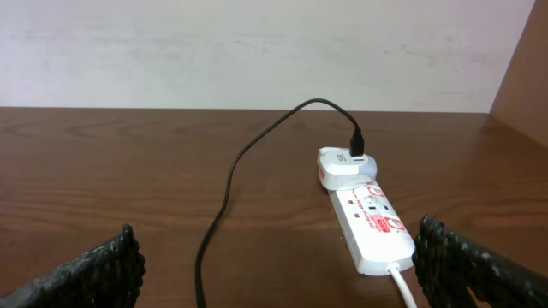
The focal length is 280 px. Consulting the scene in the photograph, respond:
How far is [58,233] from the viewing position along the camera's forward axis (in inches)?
12.06

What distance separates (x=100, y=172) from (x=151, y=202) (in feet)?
0.378

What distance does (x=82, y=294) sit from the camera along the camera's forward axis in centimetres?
6.8

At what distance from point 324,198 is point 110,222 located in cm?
26.5

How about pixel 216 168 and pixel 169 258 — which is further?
pixel 216 168

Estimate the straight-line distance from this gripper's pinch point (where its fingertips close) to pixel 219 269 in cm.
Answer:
20.3

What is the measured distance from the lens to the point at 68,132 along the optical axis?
0.502m

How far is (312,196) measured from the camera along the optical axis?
0.374 metres

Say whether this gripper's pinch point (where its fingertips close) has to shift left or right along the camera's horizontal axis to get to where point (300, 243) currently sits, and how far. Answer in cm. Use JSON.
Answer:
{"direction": "right", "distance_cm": 3.3}

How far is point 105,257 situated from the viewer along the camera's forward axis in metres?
0.077

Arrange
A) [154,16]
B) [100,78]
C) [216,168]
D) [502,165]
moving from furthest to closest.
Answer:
[100,78] > [154,16] > [502,165] > [216,168]

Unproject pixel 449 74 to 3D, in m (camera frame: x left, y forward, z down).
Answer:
(-0.385, 0.597, -0.169)

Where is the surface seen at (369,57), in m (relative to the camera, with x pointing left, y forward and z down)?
(-0.202, 0.571, -0.196)

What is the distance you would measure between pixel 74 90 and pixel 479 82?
2.876 ft

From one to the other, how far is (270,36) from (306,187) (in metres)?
0.322

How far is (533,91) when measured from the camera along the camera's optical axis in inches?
21.21

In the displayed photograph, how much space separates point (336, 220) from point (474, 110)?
53.7 centimetres

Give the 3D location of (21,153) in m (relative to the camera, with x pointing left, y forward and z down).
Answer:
(0.399, 0.439, 0.001)

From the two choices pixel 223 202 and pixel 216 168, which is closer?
pixel 223 202

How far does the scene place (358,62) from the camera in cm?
57.7

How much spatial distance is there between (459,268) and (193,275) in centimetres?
24.9

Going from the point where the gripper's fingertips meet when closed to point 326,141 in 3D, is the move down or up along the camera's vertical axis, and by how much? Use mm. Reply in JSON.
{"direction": "up", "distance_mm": 55}

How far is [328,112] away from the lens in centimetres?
61.6

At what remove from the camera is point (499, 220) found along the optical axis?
1.138 feet

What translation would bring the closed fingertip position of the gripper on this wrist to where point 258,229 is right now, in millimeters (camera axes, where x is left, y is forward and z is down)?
(15, 225, 54)

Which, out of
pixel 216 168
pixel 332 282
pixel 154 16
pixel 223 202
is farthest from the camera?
pixel 154 16

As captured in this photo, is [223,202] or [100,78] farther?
[100,78]
